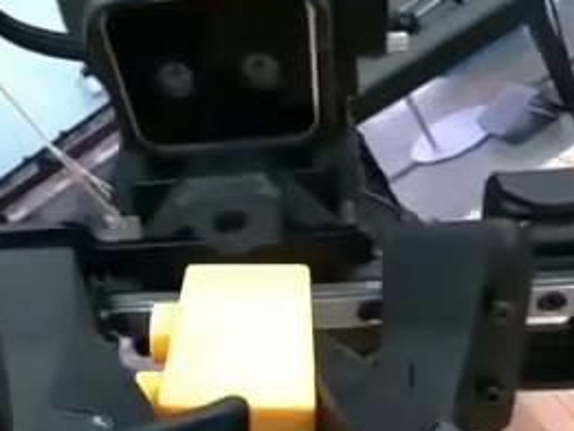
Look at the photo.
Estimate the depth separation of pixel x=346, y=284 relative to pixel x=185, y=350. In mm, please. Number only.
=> 73
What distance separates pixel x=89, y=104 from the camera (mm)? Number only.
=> 3053
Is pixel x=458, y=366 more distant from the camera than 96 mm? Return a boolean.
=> true
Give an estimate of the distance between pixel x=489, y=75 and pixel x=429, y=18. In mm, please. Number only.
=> 2429
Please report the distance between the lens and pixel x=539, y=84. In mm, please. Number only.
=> 2950
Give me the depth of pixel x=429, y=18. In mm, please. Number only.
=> 1024
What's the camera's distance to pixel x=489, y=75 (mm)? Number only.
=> 3322
